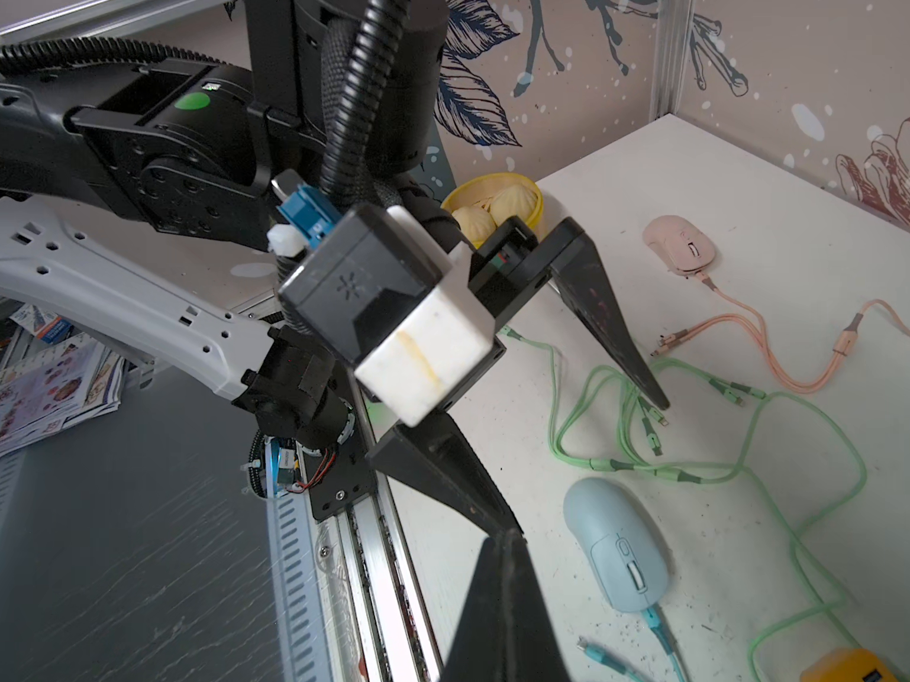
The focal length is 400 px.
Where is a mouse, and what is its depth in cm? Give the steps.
Position in the image: (607, 524)
Edges: (587, 558), (648, 526)
Apparent size = √((648 − 587)² + (558 − 526)²) = 69 px
Actual size ≈ 6.2 cm
Distance = focal length × actual size / apparent size = 400 × 6.2 / 69 = 35.9 cm
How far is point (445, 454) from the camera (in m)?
0.187
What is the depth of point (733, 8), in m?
0.624
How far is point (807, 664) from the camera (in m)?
0.300
